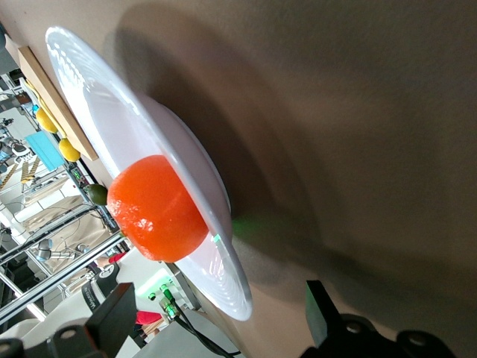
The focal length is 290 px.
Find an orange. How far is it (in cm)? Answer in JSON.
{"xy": [157, 209], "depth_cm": 17.3}
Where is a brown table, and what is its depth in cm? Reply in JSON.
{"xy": [358, 112], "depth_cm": 8.2}
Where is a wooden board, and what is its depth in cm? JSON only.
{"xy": [52, 98], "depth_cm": 56.3}
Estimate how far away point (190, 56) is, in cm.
13.2
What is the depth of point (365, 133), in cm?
8.3
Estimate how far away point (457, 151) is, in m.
0.067
